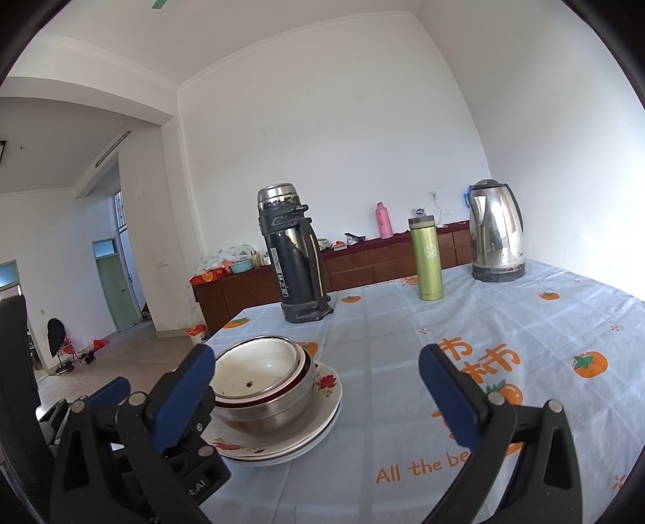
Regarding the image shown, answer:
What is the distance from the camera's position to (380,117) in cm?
222.9

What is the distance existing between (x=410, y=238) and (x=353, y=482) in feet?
7.328

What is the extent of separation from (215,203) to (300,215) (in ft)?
8.791

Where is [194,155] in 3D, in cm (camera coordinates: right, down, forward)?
(-161.5, -160.9, 274.3)

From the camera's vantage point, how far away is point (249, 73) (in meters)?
2.346

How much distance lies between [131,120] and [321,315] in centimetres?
487.6

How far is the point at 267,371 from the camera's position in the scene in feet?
0.944

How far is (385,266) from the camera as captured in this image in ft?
7.252

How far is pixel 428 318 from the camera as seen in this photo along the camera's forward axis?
430mm

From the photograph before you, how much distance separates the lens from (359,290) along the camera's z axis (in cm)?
72.6

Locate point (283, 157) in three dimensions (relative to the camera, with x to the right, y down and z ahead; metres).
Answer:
(-0.360, -1.332, 2.539)

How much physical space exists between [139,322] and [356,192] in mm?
5856

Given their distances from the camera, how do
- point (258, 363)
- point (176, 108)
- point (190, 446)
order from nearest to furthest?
point (190, 446) < point (258, 363) < point (176, 108)

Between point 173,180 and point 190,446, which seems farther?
point 173,180

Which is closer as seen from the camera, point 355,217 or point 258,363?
point 258,363

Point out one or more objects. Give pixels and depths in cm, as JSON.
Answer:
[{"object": "tablecloth", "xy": [503, 322], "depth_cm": 31.6}]

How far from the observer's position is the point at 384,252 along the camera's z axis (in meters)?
2.188

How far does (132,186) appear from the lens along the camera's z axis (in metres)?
3.033
